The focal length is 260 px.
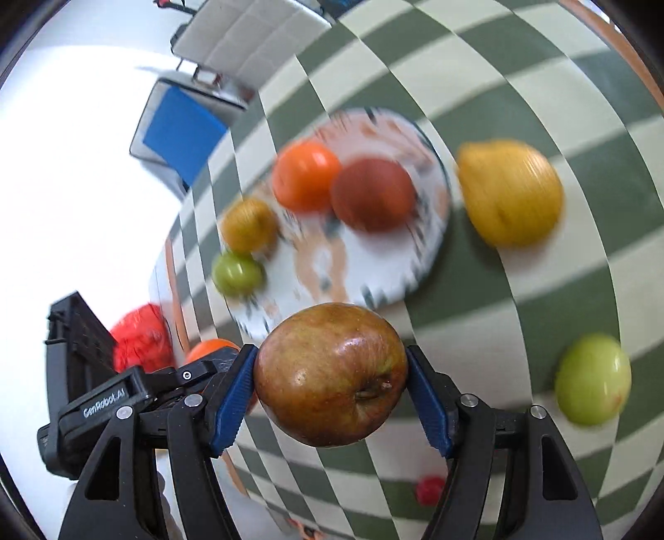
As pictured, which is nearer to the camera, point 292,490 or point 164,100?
point 292,490

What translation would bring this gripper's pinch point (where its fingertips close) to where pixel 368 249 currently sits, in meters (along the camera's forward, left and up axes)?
(0.066, -0.029, 0.061)

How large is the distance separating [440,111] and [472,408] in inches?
7.80

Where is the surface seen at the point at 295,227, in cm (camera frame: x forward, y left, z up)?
(24.5, 3.4, 5.4)

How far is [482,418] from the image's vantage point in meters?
0.059

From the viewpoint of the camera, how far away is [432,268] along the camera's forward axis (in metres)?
0.173

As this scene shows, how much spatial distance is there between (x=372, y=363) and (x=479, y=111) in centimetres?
18.8

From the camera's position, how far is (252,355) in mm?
107

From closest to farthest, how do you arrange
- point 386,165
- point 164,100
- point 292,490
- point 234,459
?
point 386,165, point 292,490, point 234,459, point 164,100

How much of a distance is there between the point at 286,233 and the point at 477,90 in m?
0.222

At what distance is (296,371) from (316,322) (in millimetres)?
20

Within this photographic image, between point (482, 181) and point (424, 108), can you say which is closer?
point (482, 181)

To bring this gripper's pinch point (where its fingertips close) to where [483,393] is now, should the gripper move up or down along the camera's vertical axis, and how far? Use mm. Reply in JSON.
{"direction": "down", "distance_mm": 45}

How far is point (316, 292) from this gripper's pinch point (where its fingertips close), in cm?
10.7

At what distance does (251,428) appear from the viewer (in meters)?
0.351

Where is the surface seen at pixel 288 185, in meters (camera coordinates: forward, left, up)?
(0.180, 0.031, 0.072)

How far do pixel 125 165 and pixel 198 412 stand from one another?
122.2cm

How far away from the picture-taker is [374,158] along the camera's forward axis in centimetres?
14.1

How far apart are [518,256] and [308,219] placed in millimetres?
179

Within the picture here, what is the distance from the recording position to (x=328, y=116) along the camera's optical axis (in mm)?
220

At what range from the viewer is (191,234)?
43.2 cm

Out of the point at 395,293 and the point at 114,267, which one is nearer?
the point at 395,293

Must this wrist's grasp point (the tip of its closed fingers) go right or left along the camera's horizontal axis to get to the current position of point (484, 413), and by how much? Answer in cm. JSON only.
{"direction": "right", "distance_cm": 4.7}

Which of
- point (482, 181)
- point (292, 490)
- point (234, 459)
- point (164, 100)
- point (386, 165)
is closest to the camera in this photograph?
point (482, 181)

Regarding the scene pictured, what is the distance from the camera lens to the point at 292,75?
24.7 cm

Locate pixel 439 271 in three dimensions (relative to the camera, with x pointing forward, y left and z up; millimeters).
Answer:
(170, -78, 8)

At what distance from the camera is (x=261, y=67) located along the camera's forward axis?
2.193ft
